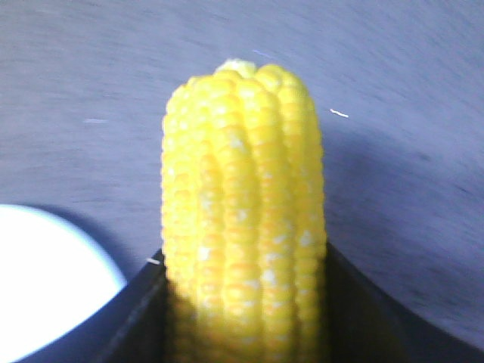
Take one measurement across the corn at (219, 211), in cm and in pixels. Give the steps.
True size ≈ 4.2 cm
Edges: (162, 213), (322, 210)
Size in pixels = √((322 − 162)² + (213 − 210)²) = 160 px
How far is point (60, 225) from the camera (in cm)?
21.2
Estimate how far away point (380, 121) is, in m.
0.23
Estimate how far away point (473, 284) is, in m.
0.20
